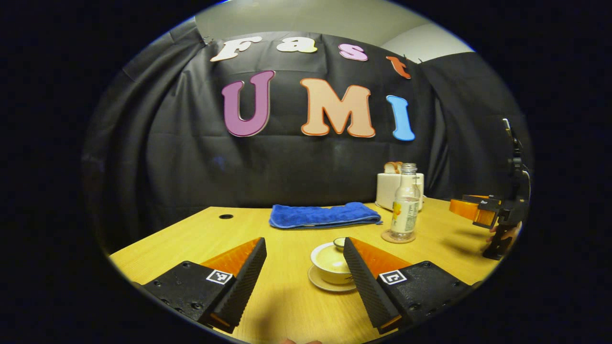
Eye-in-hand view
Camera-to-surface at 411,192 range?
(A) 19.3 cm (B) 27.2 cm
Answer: B
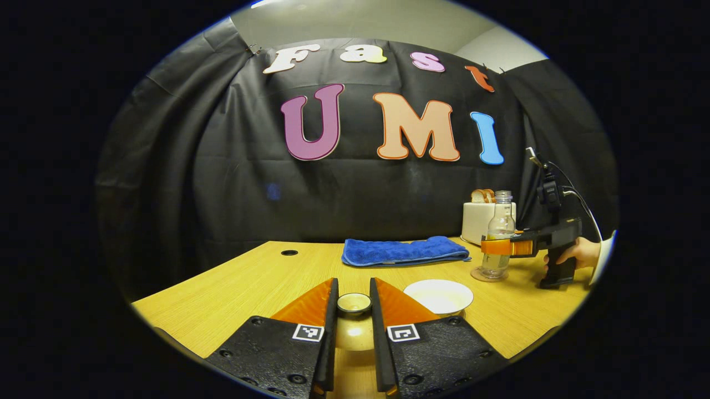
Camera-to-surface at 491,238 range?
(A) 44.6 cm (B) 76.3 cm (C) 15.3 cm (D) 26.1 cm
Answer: D
